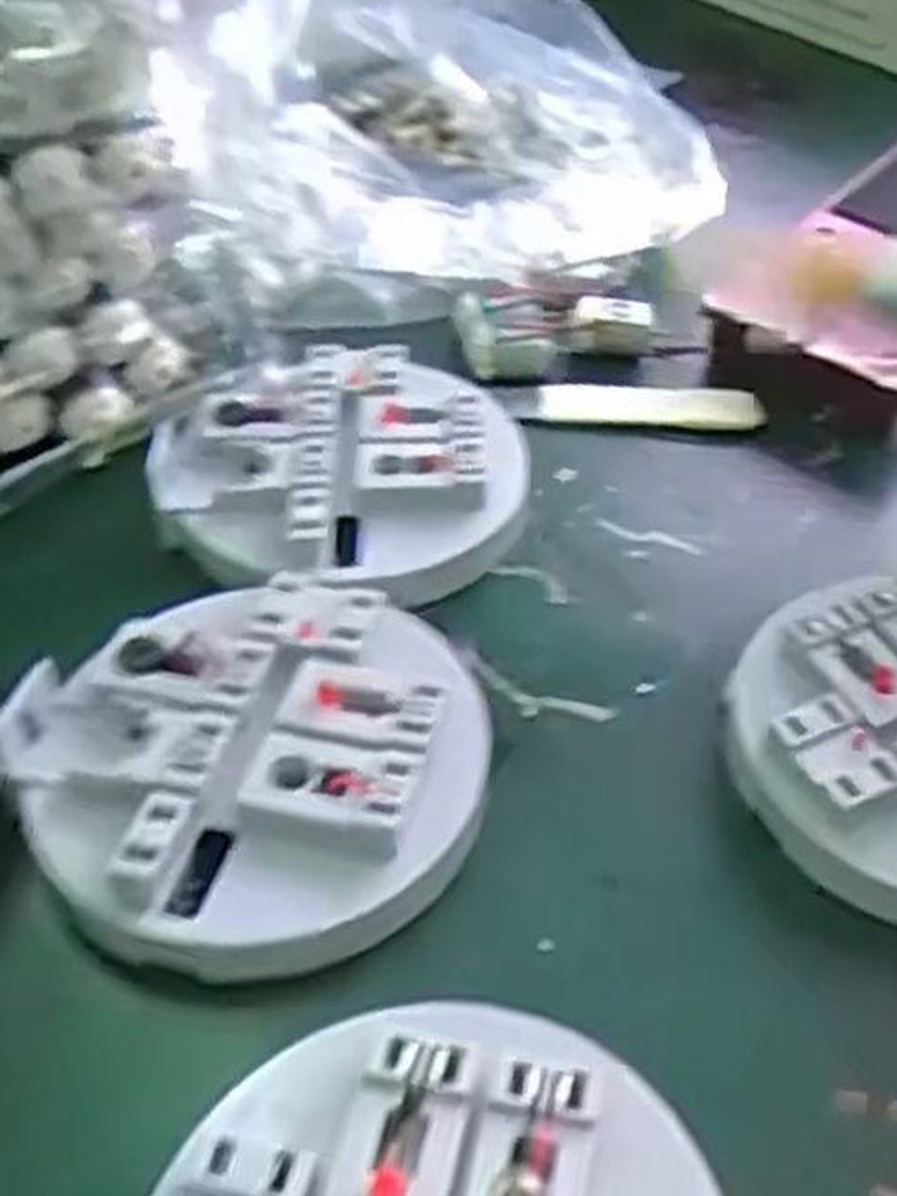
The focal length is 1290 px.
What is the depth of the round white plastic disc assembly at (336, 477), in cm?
38.4
